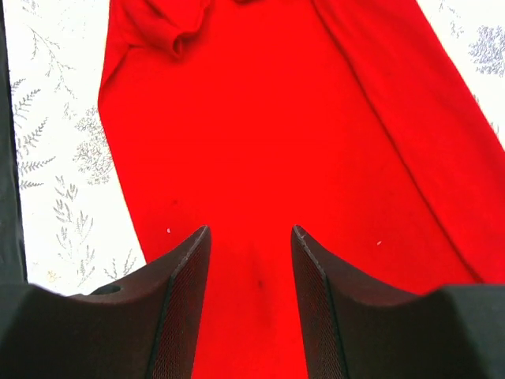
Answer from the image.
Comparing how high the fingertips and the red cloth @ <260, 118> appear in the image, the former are lower.
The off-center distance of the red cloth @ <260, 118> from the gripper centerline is 0.8cm to the right.
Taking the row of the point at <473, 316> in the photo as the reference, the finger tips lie above it.
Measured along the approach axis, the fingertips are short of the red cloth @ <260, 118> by 16.6cm.
